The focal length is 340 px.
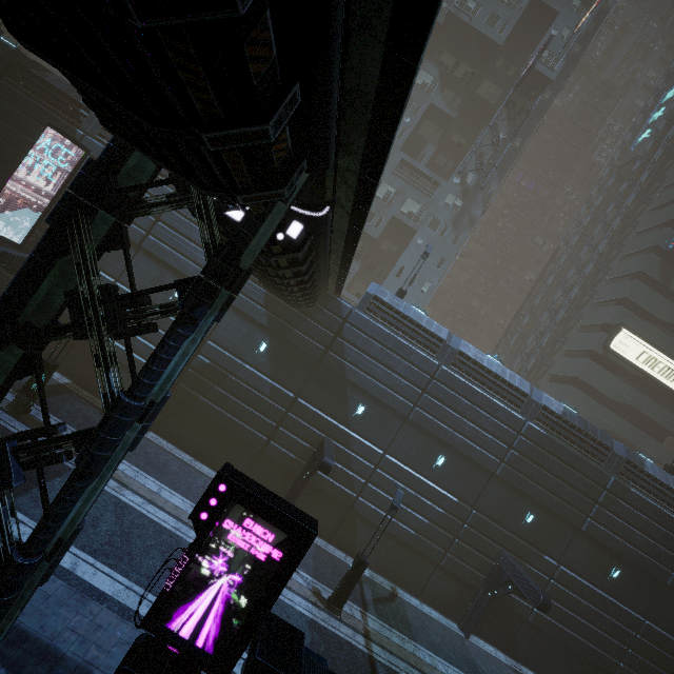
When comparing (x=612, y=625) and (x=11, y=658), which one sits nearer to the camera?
(x=11, y=658)

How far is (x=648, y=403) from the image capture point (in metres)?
31.9

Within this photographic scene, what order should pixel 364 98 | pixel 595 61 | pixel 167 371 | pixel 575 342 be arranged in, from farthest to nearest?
1. pixel 595 61
2. pixel 575 342
3. pixel 167 371
4. pixel 364 98

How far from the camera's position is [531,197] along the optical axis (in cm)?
5916

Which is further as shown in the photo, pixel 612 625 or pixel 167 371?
pixel 612 625

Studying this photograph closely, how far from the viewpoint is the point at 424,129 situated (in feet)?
118

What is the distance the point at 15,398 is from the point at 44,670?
414 inches

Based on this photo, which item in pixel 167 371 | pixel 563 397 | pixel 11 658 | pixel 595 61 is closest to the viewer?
pixel 167 371

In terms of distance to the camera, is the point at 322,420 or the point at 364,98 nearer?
the point at 364,98

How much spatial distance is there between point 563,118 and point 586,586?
7323cm

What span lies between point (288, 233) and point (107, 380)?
432 centimetres

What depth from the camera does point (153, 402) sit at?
6.36 meters

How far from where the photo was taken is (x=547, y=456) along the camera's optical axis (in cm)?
1950

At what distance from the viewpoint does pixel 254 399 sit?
62.0ft

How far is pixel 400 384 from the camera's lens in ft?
63.2

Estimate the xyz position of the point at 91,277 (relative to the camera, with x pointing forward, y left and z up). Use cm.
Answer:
(557, 407, 98)

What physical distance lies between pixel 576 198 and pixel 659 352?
1651 inches

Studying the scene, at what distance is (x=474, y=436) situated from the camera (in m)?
19.4

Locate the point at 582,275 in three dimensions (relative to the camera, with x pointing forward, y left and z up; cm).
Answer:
(3606, -2631, 659)

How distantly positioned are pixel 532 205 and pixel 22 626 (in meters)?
73.9

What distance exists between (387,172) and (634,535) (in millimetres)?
34002

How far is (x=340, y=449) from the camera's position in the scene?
19.0 metres

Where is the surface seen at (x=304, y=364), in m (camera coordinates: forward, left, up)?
(19.28, 1.84, -1.60)
